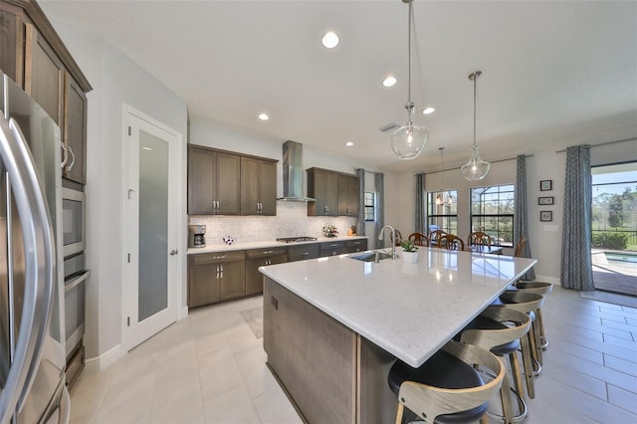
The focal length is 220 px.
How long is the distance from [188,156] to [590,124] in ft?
20.9

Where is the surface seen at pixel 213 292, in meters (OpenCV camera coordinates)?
(-1.53, 1.17, 3.23)

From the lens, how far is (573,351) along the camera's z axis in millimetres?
2195

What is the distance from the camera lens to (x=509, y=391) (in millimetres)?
1168

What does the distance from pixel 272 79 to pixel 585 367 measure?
411 cm

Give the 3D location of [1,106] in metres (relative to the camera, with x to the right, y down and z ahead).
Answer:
(-0.95, -0.32, 0.66)

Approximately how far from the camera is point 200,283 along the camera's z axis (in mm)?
3119

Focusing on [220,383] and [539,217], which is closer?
[220,383]

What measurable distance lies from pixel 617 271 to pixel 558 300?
2592mm

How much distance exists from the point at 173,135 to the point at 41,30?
1.41 m

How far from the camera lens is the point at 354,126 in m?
3.78

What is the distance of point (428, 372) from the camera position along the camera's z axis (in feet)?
3.60

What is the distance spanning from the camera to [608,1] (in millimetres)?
1560

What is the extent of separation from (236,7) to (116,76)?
53.8 inches

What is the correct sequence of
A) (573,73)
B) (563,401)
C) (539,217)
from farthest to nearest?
(539,217) > (573,73) > (563,401)

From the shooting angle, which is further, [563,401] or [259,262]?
[259,262]

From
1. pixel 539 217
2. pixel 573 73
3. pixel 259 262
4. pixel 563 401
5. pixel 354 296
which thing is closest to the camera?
pixel 354 296

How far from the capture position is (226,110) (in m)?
3.21

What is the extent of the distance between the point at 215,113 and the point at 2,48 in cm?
226

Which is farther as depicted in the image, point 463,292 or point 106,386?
point 106,386

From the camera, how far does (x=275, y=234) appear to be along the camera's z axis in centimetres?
454

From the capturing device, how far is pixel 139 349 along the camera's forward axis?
2.20m

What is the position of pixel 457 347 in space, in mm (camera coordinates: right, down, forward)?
(733, 718, 1166)
